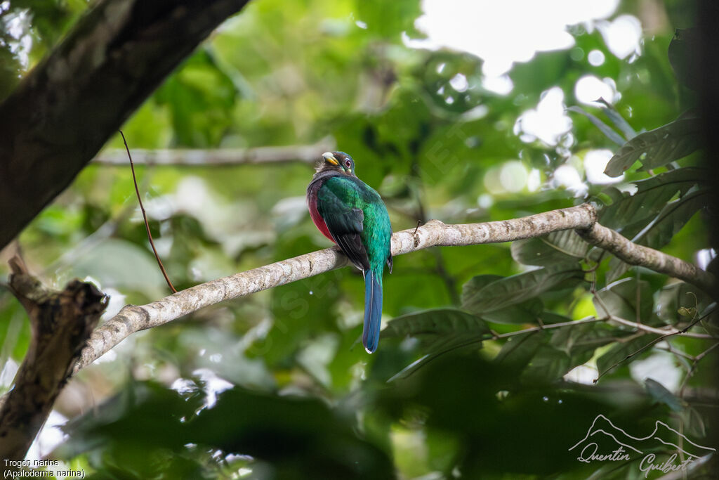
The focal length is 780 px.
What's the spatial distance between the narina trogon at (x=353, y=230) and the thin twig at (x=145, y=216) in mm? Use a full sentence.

The direct distance between the narina trogon at (x=353, y=230) and the thin twig at (x=145, y=216) works out to 297 mm.

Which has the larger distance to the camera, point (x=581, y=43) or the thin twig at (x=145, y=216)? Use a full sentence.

Between point (x=581, y=43) and the thin twig at (x=145, y=216), the one lying at greater depth is point (x=581, y=43).

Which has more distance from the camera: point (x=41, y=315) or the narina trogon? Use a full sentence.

Of the narina trogon and point (x=41, y=315), the more distant from the viewpoint is the narina trogon.

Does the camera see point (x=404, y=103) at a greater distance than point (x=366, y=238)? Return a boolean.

true

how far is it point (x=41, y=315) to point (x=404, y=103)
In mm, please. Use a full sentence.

As the crow flies, point (x=41, y=315) to point (x=404, y=103) is 1115 mm.

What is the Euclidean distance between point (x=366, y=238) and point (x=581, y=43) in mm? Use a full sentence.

In the real scene, point (x=366, y=238) and point (x=581, y=43) are separated by 823 mm, point to point.

